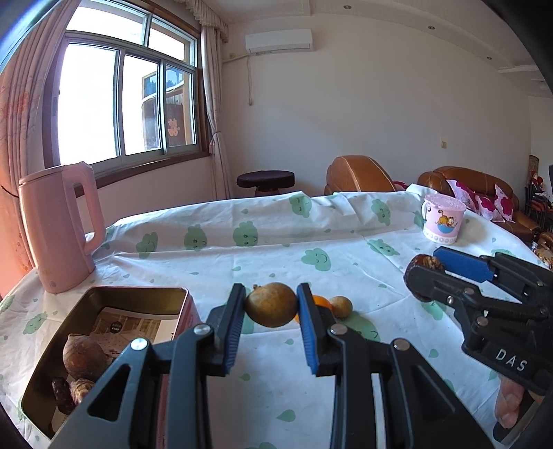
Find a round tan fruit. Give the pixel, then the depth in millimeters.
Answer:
(271, 305), 104 millimeters

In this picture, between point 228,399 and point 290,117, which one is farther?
point 290,117

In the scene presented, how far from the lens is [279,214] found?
0.394m

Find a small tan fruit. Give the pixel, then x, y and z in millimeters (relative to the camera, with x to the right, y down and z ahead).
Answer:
(341, 306), at (73, 73, 202)

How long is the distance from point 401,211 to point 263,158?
220.6 cm

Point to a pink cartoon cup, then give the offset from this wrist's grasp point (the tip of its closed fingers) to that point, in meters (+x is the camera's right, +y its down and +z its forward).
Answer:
(442, 218), offset (0.338, -0.070, 0.182)

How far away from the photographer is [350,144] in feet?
7.122

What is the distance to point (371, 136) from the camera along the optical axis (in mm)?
2084

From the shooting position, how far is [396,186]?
1.324 metres

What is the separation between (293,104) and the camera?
6.836 feet

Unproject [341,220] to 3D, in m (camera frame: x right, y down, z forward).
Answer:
(0.135, -0.031, 0.386)

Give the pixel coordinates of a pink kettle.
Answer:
(61, 225)

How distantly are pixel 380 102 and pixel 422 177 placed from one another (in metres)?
1.030

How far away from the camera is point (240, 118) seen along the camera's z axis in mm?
2233

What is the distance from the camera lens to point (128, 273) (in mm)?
290

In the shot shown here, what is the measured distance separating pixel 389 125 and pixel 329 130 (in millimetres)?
759

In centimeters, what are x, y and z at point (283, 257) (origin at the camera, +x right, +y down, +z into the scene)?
(2.1, 3.2, 33.1)

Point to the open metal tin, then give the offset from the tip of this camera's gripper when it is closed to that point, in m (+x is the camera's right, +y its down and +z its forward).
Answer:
(138, 294), offset (-0.147, 0.030, 0.067)

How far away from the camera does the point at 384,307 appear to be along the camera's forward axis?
8.32 inches

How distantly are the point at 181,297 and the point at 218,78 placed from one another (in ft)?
8.229

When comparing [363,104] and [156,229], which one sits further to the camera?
[363,104]

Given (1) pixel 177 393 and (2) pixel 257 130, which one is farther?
(2) pixel 257 130

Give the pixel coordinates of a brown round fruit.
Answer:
(85, 357)
